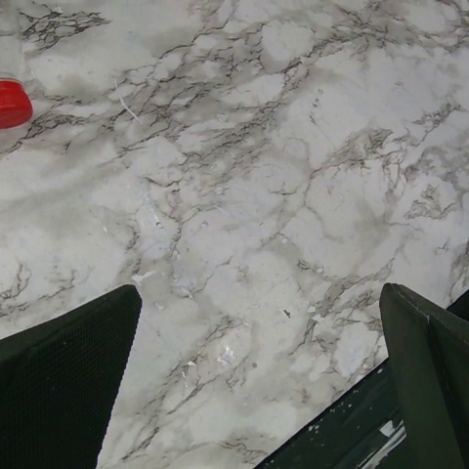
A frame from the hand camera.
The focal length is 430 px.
> from the fingertips, is the red cap at pixel [0, 103] under 50 cm away
yes
